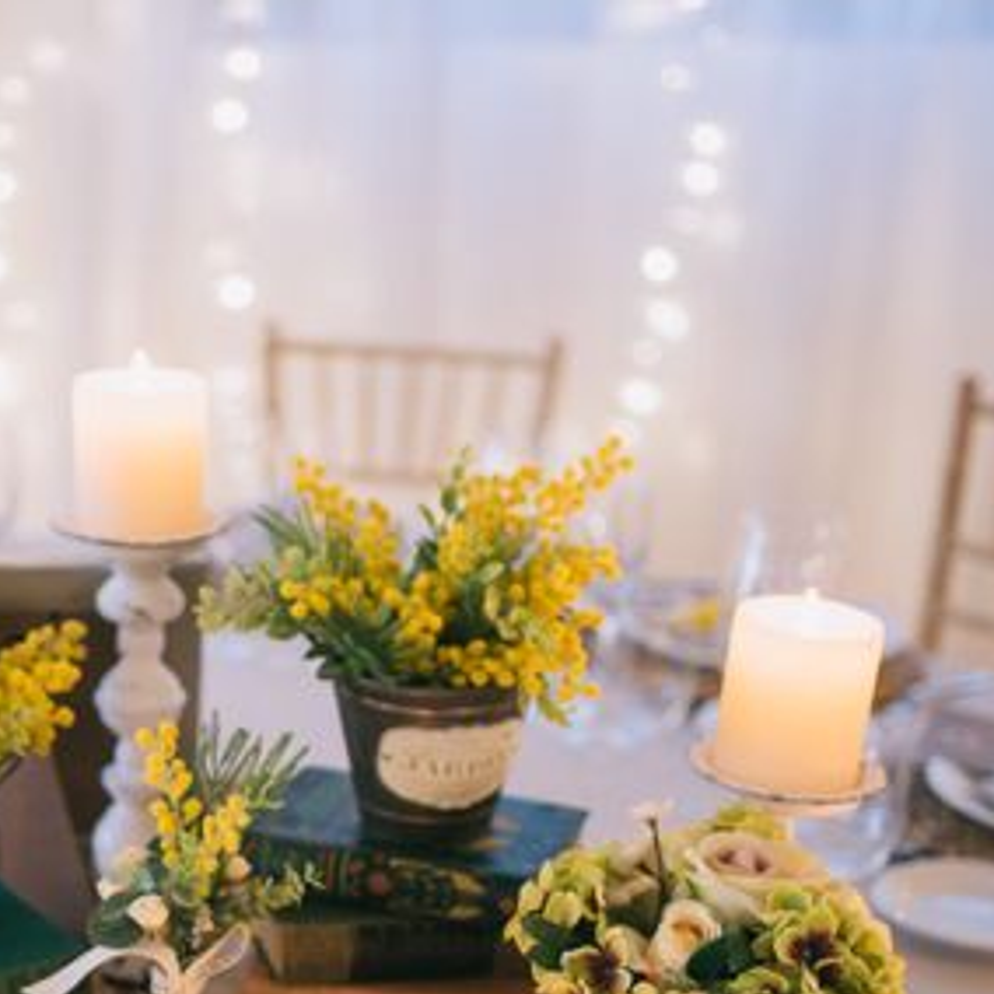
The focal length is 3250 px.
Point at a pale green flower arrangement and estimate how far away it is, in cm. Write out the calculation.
Location: (708, 960)
Endpoints: (509, 932), (901, 985)
Size in the image = √((901 - 509)² + (985 - 932)²) = 396 px
Real size ≈ 16.9 cm
Depth = focal length · real size / size in the image = 3250 · 16.9 / 396 = 138.7 cm
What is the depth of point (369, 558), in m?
1.555
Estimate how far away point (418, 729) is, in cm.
154.9
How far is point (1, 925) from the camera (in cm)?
157.0
